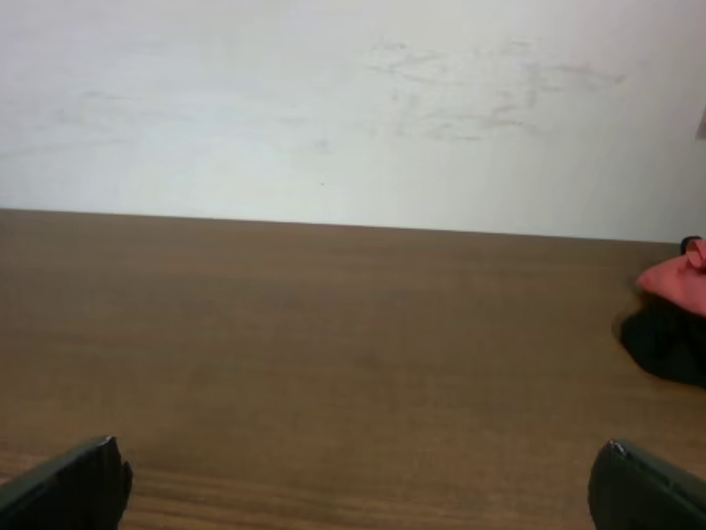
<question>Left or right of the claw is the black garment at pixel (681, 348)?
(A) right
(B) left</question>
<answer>A</answer>
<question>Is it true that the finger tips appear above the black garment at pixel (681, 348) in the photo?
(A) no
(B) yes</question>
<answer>A</answer>
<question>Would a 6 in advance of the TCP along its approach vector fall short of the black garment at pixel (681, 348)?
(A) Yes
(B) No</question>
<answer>A</answer>
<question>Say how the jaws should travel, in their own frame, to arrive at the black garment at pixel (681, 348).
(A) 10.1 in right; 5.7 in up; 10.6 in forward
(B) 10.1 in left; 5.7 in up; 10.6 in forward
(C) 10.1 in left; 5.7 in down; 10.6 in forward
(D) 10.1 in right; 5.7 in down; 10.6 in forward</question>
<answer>D</answer>
